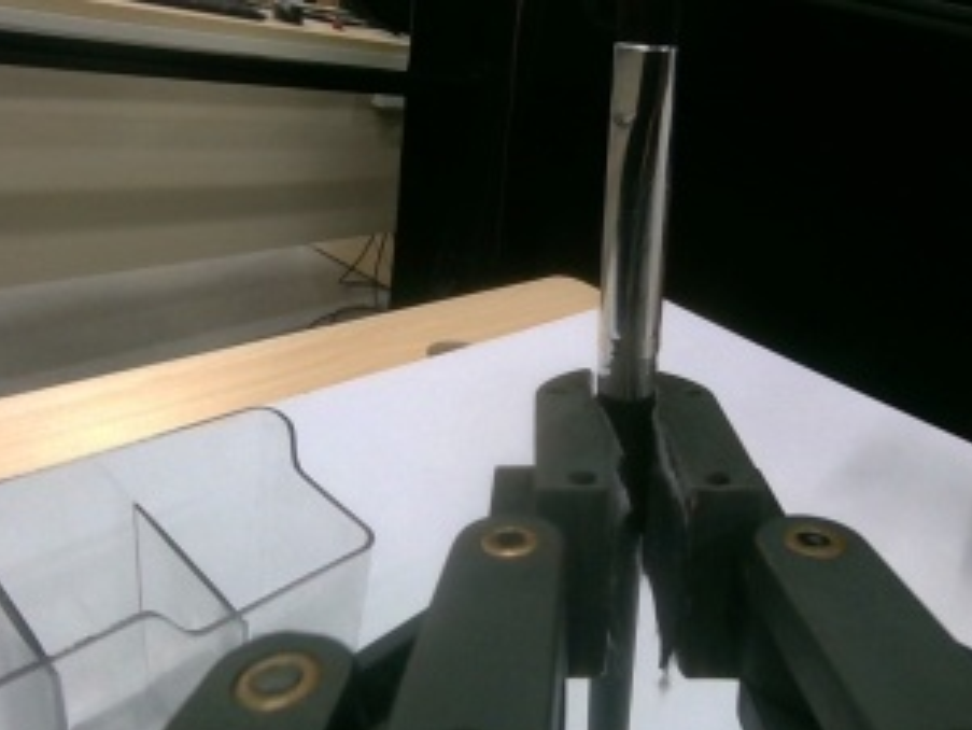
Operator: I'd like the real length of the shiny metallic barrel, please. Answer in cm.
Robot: That's around 4.3 centimetres.
